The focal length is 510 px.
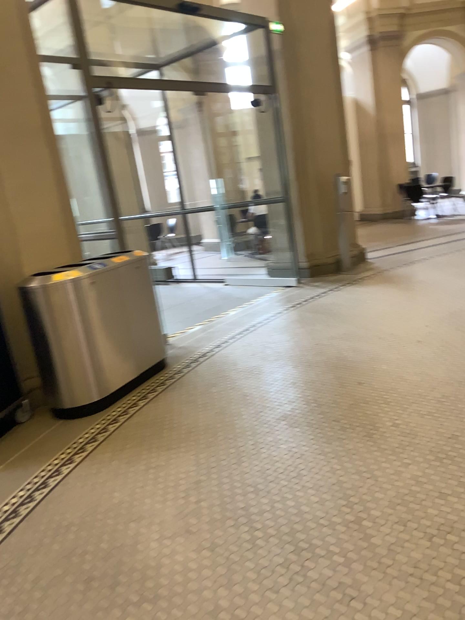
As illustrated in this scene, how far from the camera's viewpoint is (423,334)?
412cm

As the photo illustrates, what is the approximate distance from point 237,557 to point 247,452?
0.79m

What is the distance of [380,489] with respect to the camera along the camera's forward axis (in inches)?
90.9

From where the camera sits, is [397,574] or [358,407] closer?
[397,574]

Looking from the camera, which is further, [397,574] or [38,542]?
[38,542]

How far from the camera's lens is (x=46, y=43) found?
4242 millimetres

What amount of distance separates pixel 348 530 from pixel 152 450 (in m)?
1.30

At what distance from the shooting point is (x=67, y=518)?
96.6 inches

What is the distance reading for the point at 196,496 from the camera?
8.10ft

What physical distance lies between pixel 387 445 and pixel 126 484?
4.49 ft

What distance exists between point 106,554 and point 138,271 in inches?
91.8

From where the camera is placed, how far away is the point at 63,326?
345 centimetres

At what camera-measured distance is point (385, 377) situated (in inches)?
137

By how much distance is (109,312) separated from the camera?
384cm

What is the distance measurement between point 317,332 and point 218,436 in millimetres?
1918

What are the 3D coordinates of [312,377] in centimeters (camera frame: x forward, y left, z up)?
(368, -57, -50)

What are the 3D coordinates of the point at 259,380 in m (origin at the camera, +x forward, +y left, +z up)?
(3.79, -0.19, -0.53)

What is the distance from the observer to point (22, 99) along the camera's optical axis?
3.87 meters

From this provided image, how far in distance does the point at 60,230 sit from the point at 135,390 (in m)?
1.46

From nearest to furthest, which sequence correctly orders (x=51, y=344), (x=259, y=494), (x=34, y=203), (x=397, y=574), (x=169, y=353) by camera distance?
1. (x=397, y=574)
2. (x=259, y=494)
3. (x=51, y=344)
4. (x=34, y=203)
5. (x=169, y=353)

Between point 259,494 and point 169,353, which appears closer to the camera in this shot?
point 259,494

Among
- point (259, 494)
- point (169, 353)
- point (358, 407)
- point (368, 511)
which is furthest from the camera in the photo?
point (169, 353)

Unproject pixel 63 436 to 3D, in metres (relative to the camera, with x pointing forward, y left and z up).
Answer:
(3.37, 1.12, -0.84)
